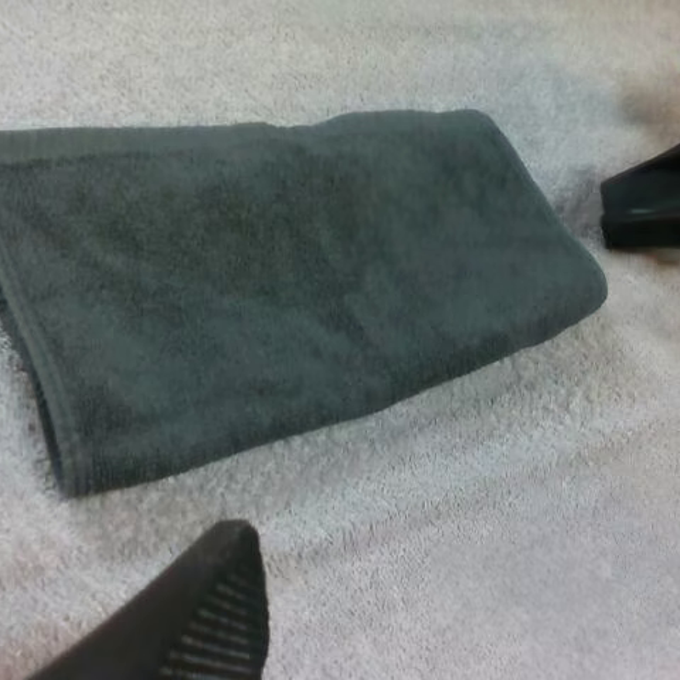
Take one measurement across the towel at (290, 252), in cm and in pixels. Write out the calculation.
Actual span ≈ 14.9 cm
Endpoints: (250, 124), (342, 419)
Apparent span = √((342 − 250)² + (419 − 124)²) = 309 px
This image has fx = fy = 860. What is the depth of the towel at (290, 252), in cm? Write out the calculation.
Distance = focal length × actual span / apparent span = 860 × 14.9 / 309 = 41.5 cm
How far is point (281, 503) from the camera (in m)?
0.351
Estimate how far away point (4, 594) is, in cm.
28.7
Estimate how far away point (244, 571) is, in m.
0.097
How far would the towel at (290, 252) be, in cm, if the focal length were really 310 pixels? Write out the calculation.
Distance = focal length × actual span / apparent span = 310 × 14.9 / 309 = 14.9 cm
